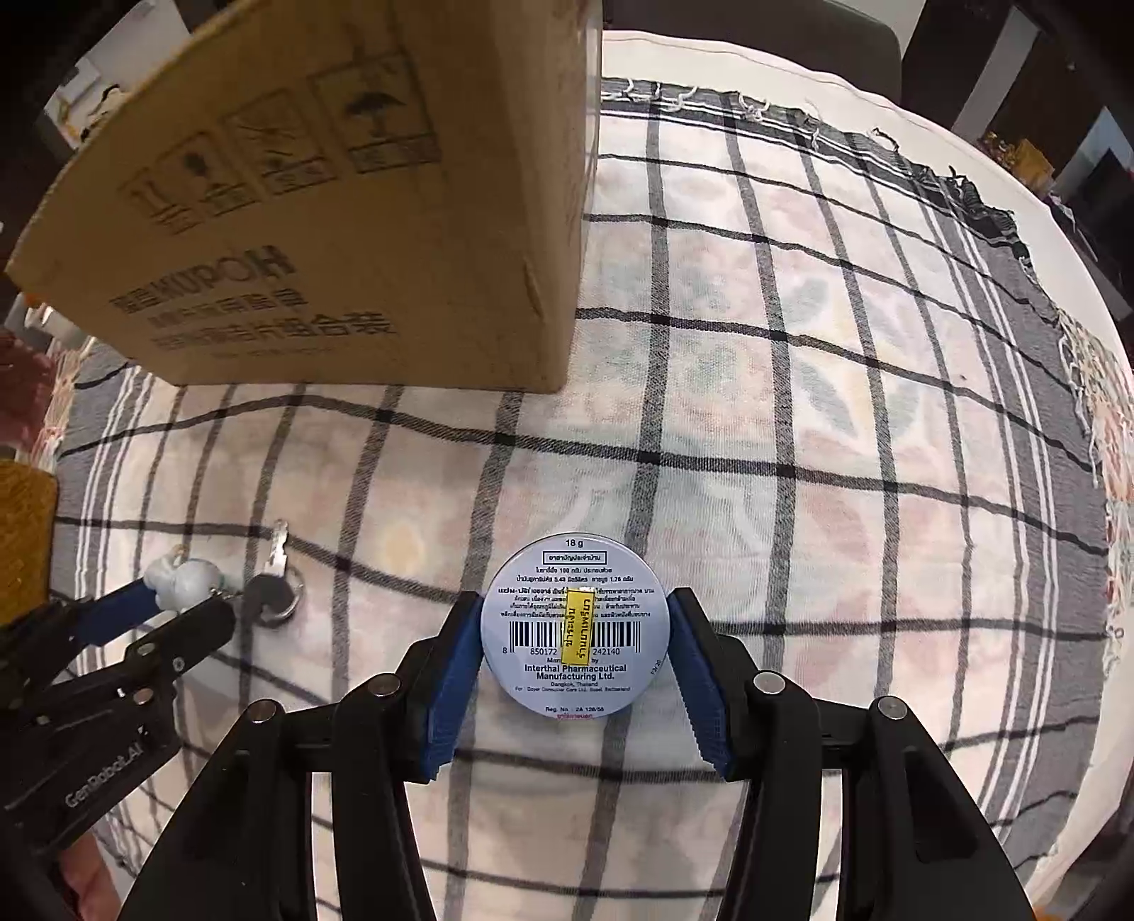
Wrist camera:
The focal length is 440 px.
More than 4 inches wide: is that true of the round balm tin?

no

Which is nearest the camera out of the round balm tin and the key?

the round balm tin

